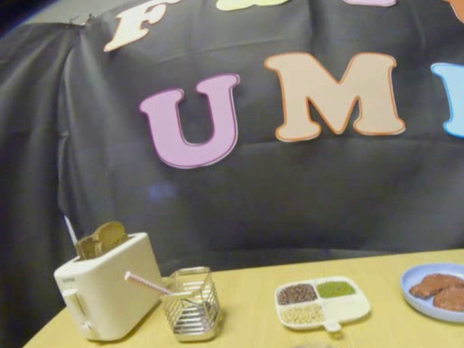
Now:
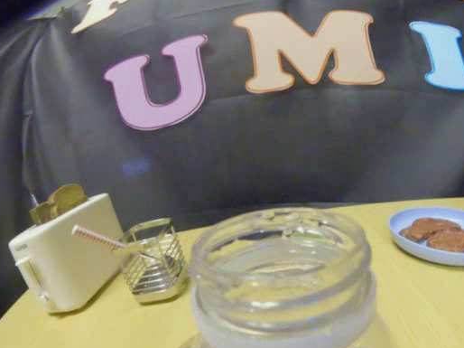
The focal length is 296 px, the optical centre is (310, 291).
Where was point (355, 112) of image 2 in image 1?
[376, 163]
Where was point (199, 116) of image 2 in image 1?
[231, 159]
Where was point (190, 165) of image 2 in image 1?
[222, 207]
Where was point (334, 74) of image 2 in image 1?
[358, 124]
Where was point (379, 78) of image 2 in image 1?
[400, 128]
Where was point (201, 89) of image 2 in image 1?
[234, 133]
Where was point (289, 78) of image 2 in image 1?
[316, 127]
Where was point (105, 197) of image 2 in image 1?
[144, 236]
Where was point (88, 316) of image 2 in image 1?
[129, 347]
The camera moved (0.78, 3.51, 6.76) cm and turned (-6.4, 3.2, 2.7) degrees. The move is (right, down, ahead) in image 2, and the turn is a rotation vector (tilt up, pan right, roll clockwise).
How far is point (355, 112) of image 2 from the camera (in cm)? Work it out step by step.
Same point in image 1: (376, 163)
Lens distortion: too large to triangulate
Depth ≈ 58.7 cm
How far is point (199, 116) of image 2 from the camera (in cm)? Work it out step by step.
Same point in image 1: (231, 159)
Lens distortion: too large to triangulate
Depth ≈ 58.9 cm
